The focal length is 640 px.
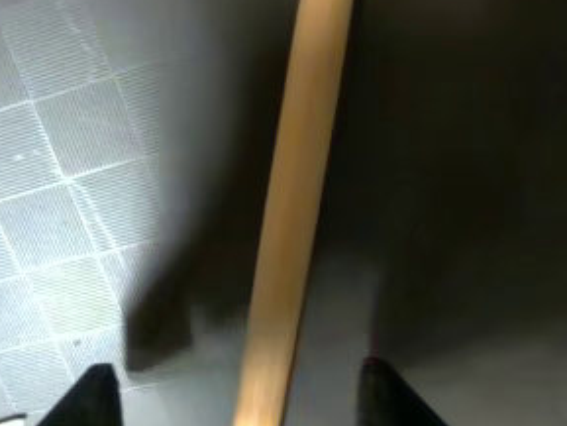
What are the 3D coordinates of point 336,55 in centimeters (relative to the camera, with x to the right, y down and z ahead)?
(0.7, -2.1, 8.4)

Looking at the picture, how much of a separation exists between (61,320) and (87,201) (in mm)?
22

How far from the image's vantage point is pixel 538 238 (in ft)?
0.316

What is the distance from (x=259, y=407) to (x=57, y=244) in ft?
0.132

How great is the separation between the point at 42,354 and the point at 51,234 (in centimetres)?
2.2

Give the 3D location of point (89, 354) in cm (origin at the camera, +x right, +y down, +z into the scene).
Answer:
(-3.2, 2.3, 10.4)

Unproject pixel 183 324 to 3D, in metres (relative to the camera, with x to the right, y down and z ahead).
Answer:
(-0.016, 0.018, 0.102)

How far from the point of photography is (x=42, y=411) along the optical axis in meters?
0.108

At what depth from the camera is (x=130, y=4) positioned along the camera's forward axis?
3.29 inches

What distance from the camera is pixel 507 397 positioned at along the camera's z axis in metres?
0.107

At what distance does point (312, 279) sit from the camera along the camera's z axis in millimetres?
99

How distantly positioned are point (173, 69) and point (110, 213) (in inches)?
0.94

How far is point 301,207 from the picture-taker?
0.298 ft

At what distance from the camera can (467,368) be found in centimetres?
10.5

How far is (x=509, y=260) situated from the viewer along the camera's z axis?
3.85 inches

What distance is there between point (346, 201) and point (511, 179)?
2.4 cm

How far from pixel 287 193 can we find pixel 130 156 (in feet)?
0.077

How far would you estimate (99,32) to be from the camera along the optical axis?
0.279ft
